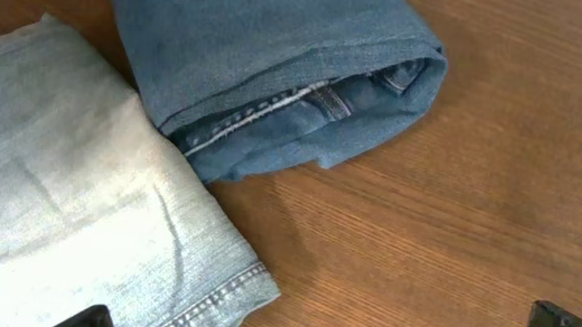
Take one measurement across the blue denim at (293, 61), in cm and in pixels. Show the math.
Physical span ~ 20.6 cm
Endpoints: (130, 61), (444, 61)
Span in pixels = 444 - 130 = 314 px
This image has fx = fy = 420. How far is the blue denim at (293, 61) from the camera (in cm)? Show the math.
Distance = focal length * physical span / span in pixels = 420 * 20.6 / 314 = 27.6 cm
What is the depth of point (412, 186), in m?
0.29
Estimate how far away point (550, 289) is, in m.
0.27
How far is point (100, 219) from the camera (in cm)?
24.7
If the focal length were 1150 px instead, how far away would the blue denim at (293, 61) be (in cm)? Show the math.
Distance = focal length * physical span / span in pixels = 1150 * 20.6 / 314 = 75.4 cm
